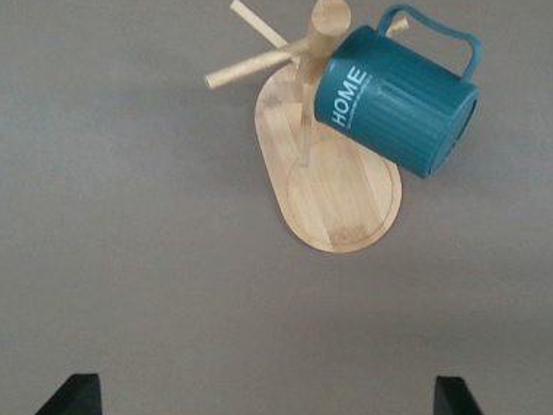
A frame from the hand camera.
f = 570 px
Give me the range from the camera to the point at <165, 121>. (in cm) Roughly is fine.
63 cm.
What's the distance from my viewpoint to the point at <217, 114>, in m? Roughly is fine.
0.63 m.
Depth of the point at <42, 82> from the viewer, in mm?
621 mm.
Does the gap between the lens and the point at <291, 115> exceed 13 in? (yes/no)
Yes.
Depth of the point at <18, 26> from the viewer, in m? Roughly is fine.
0.62 m.
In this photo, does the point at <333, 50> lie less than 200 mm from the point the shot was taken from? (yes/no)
No.
